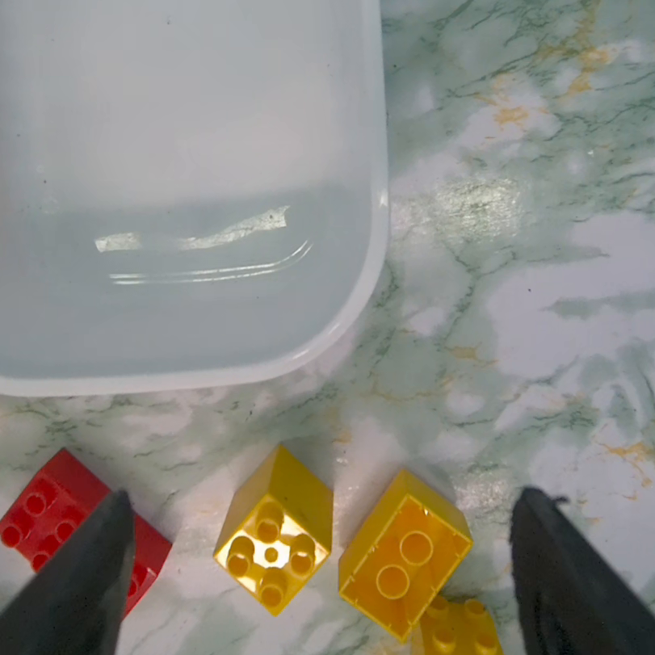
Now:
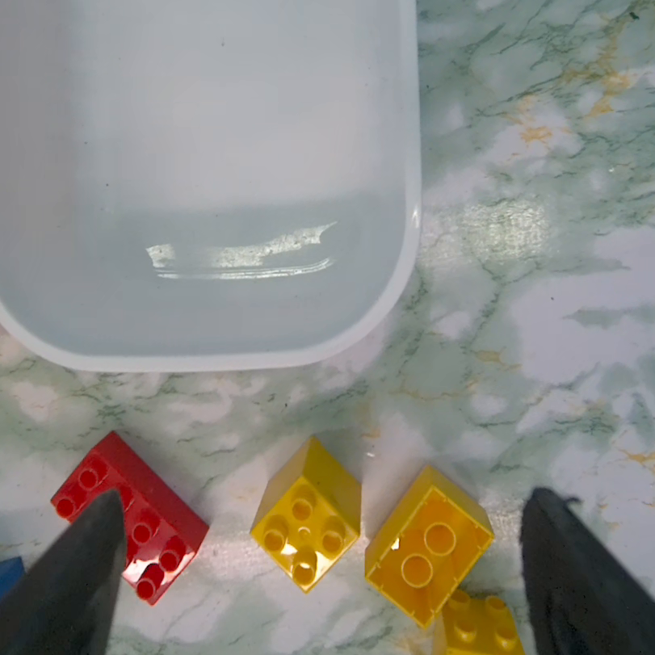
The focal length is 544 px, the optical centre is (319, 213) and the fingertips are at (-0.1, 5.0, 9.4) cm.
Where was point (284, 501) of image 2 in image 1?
[250, 521]
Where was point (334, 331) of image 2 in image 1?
[300, 340]
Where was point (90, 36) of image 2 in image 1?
[17, 15]
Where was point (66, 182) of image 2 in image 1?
out of view
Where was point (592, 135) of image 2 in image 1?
[569, 115]
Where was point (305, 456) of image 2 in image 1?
[272, 467]
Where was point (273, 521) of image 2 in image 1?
[237, 543]
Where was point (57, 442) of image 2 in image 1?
[2, 462]
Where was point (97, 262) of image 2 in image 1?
[34, 270]
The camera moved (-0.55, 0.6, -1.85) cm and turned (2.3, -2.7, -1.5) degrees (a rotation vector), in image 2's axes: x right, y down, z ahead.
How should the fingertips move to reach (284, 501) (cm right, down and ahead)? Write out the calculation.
In image 1: (250, 521)
Lens distortion: small
Corrected for the turn = (250, 521) rotated by (-2.3, 2.7, 1.5) degrees = (266, 547)
Shift in y = 547 - 501 = 46 px
Pixels from centre = 547 - 213 = 334 px
Depth = (focal length · move down - pixels from centre · move ahead) / shift = (544 · 0.6 - 334 · (-1.85)) / 46 = (326.4 - (-617.9)) / 46 = 944.3 / 46 = 20.5 cm
Right of the camera ≈ -1.3 cm
Down from the camera ≈ 10.2 cm
From the fingertips = (right, down, depth) - fingertips = (-1.3, 10.2, 20.5) - (-0.1, 5.0, 9.4) = (-1.2, 5.2, 11.1) cm
If I closed now, would that point be between the fingertips? no
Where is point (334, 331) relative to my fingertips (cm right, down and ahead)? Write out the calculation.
In image 1: (300, 340)
Lens distortion: small
Corrected for the turn = (300, 340) rotated by (-2.3, 2.7, 1.5) degrees = (322, 363)
Shift in y = 363 - 331 = 32 px
Pixels from centre = 363 - 213 = 150 px
Depth = (focal length · move down - pixels from centre · move ahead) / shift = (544 · 0.6 - 150 · (-1.85)) / 32 = (326.4 - (-277.5)) / 32 = 603.9 / 32 = 18.9 cm
Right of the camera ≈ 0.5 cm
Down from the camera ≈ 3.9 cm
From the fingertips = (right, down, depth) - fingertips = (0.5, 3.9, 18.9) - (-0.1, 5.0, 9.4) = (0.6, -1.1, 9.5) cm
If I closed now, would that point be between the fingertips? no
